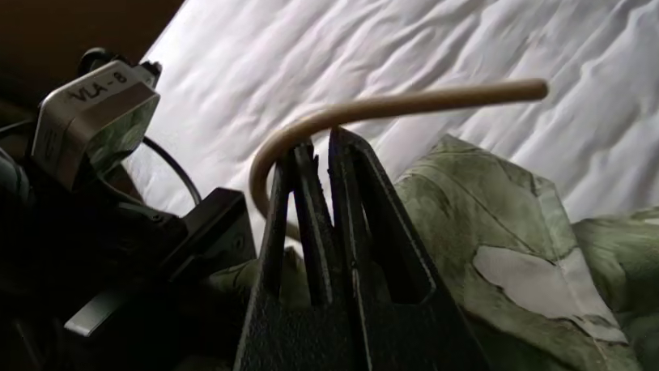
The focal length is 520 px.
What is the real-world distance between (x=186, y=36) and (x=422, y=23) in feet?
1.318

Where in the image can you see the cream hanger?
(379, 109)

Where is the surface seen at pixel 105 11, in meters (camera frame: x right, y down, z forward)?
(-0.692, -0.535, 1.528)

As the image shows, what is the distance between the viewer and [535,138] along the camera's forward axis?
52.4 cm

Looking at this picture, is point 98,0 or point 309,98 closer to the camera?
point 309,98

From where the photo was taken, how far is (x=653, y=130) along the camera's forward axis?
0.479 meters

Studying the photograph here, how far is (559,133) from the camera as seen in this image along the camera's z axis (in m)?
0.515

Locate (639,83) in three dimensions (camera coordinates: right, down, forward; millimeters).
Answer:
(281, -93, 494)

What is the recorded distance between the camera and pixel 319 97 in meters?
0.660

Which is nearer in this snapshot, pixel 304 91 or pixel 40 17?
pixel 304 91

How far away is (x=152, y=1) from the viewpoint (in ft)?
5.306

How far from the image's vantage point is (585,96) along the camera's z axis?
1.683 feet

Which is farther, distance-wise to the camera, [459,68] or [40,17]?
[40,17]

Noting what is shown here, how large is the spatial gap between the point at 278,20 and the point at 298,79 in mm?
111

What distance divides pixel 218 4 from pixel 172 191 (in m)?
0.307

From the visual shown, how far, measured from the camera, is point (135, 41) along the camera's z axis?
1645 millimetres

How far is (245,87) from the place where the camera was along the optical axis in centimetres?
72.6

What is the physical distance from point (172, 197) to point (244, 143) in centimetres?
14.0
